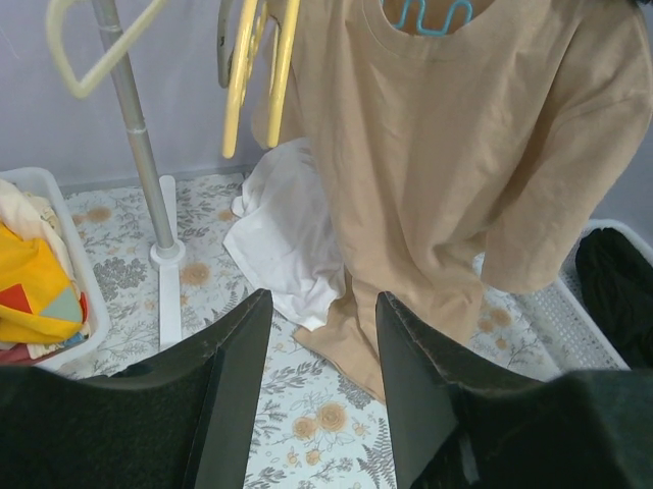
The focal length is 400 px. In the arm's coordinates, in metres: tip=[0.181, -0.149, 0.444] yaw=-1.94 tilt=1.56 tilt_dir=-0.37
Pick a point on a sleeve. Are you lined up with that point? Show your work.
Sleeve: at (602, 92)
Going straight down, the gripper lands at: (260, 488)
Offset right in the picture ≈ 0.226 m
Offset up in the picture ≈ 0.216 m
Picture right, in the arm's axes = (cos(yaw), sin(yaw)) = (cos(-1.94), sin(-1.94)) = (-0.361, -0.933)
Picture up, in the arm's axes = (-sin(yaw), cos(yaw)) = (0.933, -0.361)
Move = offset right · picture right + offset up · picture up = 0.226 · (-0.361, -0.933) + 0.216 · (0.933, -0.361) = (0.120, -0.289) m
New position = tip + move = (0.181, -0.149) + (0.120, -0.289) = (0.301, -0.438) m
Distance to move = √(0.120² + (-0.289)²) = 0.313 m
Lined up (within 0.02 m)? 0.313 ≥ 0.02, so no
